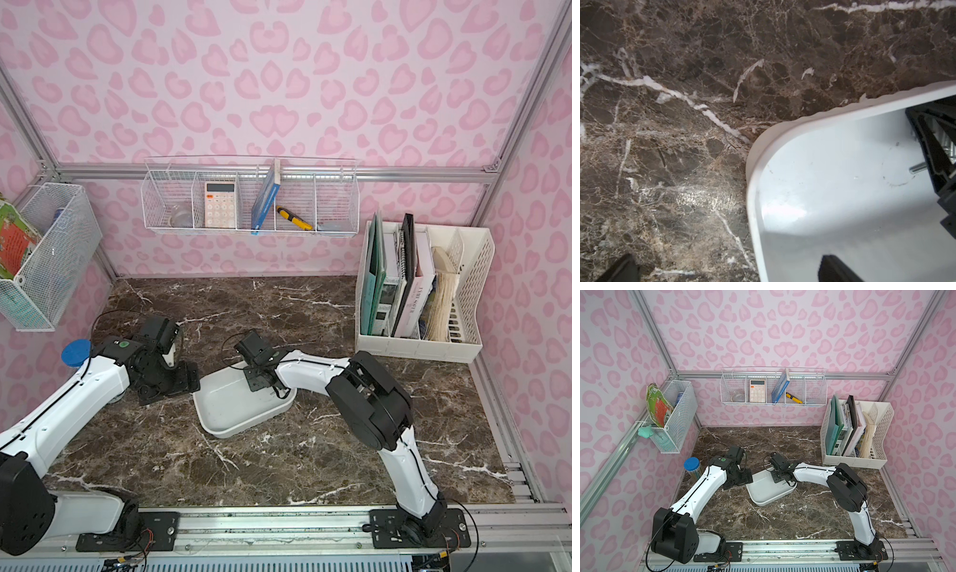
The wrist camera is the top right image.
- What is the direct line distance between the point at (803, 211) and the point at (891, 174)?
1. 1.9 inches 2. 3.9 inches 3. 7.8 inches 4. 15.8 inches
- 2. 3.9 inches
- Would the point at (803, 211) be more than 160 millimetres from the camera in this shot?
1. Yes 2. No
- 1. Yes
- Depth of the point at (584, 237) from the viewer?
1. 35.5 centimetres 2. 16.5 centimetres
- 2. 16.5 centimetres
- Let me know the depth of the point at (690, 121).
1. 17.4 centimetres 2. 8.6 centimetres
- 1. 17.4 centimetres
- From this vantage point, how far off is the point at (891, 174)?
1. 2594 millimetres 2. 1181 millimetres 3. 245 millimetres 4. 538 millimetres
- 3. 245 millimetres
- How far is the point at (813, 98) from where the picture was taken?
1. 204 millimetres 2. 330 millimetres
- 1. 204 millimetres
